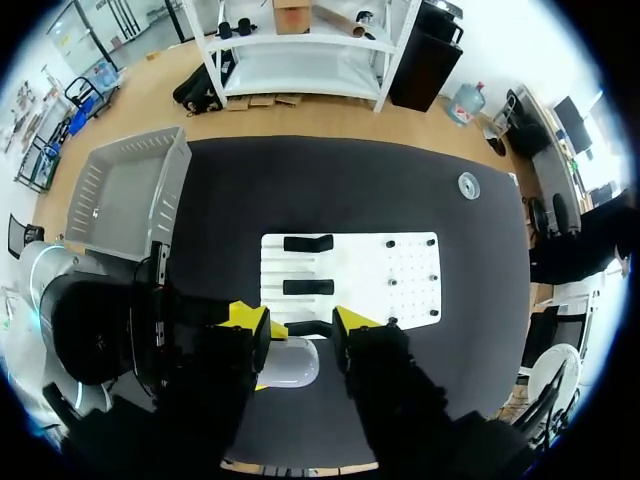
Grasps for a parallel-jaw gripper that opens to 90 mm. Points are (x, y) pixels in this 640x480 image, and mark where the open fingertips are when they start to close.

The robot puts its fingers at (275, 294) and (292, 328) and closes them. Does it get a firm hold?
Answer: No

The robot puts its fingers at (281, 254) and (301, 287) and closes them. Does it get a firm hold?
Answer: No

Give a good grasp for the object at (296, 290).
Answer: [[307, 273], [308, 301]]

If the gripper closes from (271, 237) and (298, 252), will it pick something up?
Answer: No

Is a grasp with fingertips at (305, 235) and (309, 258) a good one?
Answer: Yes

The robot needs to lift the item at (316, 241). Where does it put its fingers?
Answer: [[307, 233], [308, 260]]

